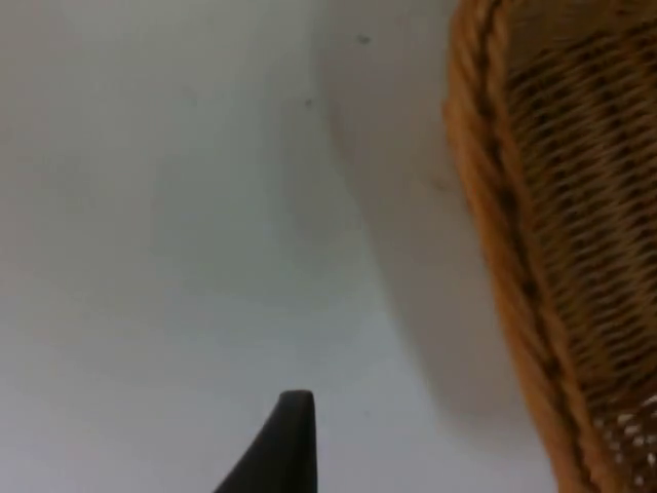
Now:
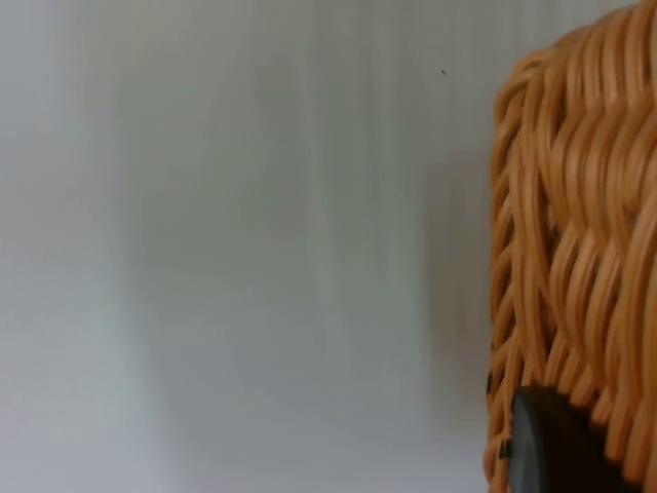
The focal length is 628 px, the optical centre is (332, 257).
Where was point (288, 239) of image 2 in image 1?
out of view
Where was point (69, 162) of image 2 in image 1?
out of view
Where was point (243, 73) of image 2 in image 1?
[207, 441]
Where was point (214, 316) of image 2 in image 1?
out of view
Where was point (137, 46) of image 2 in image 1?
[125, 446]
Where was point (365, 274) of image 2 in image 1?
out of view
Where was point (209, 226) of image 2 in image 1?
out of view
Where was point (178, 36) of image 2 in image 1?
[154, 431]
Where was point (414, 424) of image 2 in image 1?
out of view
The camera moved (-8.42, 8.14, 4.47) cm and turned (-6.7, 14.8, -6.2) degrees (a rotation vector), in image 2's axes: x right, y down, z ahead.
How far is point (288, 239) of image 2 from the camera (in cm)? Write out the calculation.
In image 1: out of view, so can't triangulate
Depth ≈ 18.7 cm
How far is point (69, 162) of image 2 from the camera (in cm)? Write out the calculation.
In image 1: out of view, so can't triangulate
Depth ≈ 15.4 cm
